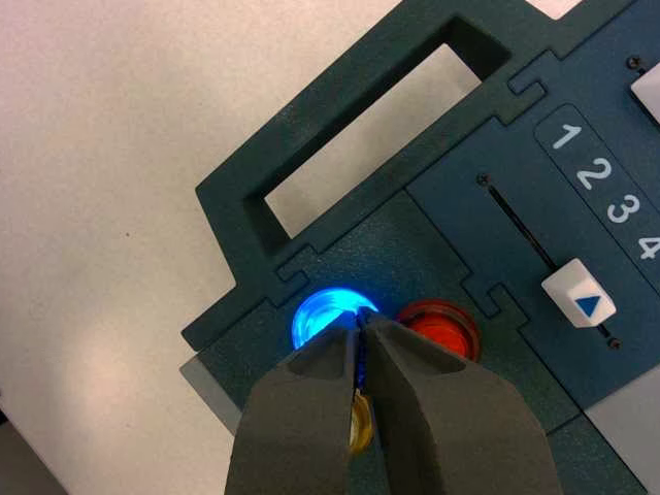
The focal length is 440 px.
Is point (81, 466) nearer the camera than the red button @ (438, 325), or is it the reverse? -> The red button @ (438, 325), I think.
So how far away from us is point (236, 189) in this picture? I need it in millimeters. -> It's roughly 154 mm from the lens.
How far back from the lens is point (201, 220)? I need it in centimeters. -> Roughly 25.2 cm.
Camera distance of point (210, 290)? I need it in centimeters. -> The depth is 25.7 cm.
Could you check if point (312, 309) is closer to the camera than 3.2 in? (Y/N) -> N
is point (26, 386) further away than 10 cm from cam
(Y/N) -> Y
